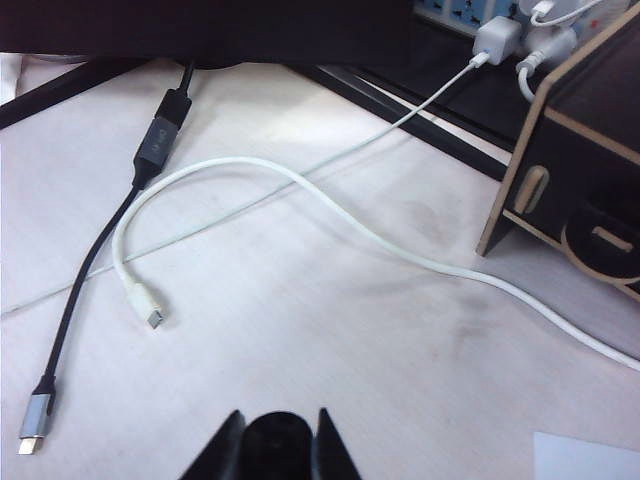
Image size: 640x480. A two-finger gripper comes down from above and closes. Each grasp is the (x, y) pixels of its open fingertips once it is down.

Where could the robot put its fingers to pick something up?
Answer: [[107, 306], [161, 273]]

